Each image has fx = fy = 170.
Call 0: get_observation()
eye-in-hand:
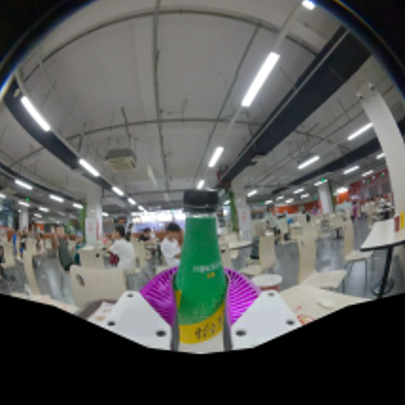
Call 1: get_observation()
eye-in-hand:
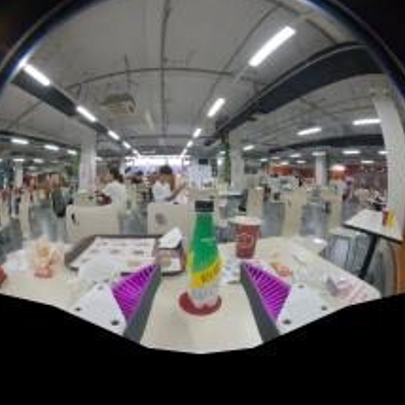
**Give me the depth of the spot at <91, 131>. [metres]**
5.16 metres.

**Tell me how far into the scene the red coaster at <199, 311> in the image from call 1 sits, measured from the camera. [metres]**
0.26 metres.

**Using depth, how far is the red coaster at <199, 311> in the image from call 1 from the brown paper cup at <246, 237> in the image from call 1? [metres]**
0.27 metres.

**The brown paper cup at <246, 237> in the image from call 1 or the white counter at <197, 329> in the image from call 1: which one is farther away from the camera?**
The brown paper cup.

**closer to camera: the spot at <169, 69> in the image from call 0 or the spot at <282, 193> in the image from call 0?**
The spot at <169, 69> in the image from call 0.

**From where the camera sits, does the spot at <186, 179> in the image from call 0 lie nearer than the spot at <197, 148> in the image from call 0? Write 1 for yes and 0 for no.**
0

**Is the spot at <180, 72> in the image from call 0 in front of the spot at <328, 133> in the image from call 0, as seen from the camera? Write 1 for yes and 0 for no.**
1

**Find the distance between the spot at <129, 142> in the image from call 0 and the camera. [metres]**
3.88 metres.

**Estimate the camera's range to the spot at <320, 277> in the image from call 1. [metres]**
0.32 metres.

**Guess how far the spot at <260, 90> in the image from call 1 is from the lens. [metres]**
3.42 metres.

